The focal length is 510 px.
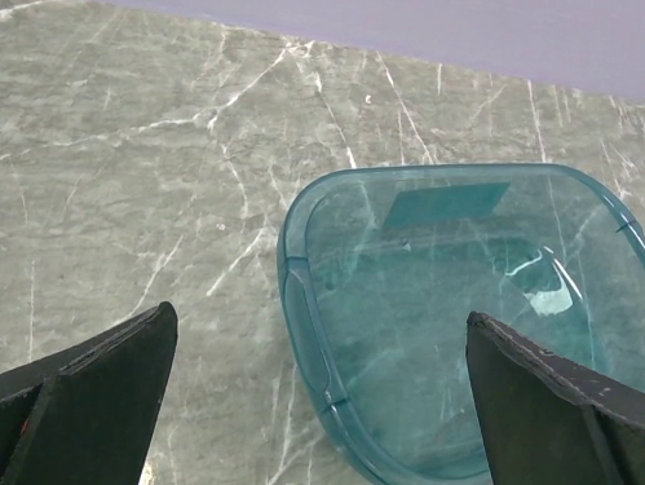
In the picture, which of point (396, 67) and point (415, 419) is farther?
point (396, 67)

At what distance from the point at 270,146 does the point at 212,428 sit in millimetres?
273

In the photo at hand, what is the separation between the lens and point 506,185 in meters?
0.474

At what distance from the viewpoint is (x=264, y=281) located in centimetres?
42.3

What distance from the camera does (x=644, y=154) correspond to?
28.31 inches

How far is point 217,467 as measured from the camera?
1.106ft

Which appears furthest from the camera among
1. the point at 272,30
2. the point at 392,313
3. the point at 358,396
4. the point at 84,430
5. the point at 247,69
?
the point at 272,30

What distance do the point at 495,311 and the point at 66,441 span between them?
444mm

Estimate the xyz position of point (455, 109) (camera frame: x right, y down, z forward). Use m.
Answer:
(0.166, -0.166, 0.631)

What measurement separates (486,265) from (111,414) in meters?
0.452

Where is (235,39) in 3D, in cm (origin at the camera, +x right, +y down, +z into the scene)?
(-9.6, -22.5, 57.2)

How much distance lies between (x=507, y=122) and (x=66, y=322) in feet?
1.817

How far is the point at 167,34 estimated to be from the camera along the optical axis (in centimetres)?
54.3

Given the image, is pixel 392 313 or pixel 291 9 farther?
pixel 291 9

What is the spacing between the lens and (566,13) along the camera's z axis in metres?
0.642

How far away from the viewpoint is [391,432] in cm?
38.6

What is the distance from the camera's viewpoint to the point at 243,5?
0.570 metres
